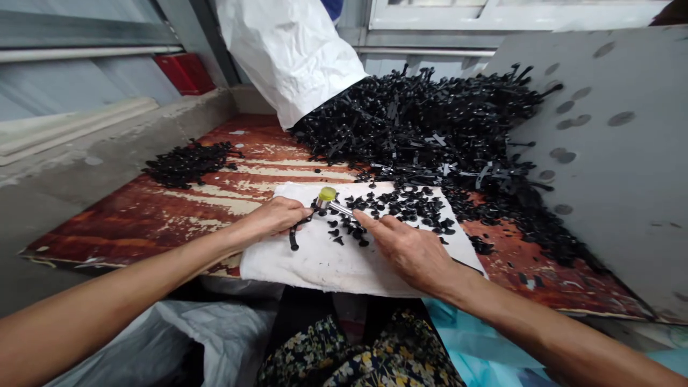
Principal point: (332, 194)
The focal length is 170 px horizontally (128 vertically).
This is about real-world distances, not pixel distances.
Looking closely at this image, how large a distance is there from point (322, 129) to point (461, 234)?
451 millimetres

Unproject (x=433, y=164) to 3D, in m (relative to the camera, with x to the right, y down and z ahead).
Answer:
(0.221, -0.087, 0.367)

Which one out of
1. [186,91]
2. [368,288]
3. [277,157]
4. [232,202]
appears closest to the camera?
[368,288]

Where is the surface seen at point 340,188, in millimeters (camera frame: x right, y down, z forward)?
(18, -18, 362)

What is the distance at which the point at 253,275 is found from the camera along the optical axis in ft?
0.77

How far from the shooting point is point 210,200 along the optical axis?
364mm

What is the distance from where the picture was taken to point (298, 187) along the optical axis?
1.229 feet

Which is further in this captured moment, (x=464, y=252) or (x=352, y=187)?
(x=352, y=187)

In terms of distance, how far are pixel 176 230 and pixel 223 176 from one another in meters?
0.19

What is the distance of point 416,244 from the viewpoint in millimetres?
182

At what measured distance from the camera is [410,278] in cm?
17.7

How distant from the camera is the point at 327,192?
0.811 feet

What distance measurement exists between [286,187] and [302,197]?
0.06 metres

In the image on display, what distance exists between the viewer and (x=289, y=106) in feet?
1.34

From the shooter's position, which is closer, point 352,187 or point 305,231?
point 305,231

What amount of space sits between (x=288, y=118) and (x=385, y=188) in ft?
1.20

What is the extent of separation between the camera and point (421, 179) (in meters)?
0.37

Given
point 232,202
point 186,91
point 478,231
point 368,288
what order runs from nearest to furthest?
1. point 368,288
2. point 478,231
3. point 232,202
4. point 186,91

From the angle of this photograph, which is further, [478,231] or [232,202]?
[232,202]

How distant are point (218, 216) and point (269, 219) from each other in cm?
20.2

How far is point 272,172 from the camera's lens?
1.430 ft

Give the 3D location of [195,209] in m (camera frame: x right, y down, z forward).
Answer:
(-0.280, 0.038, 0.343)

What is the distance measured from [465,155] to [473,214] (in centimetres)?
17.2
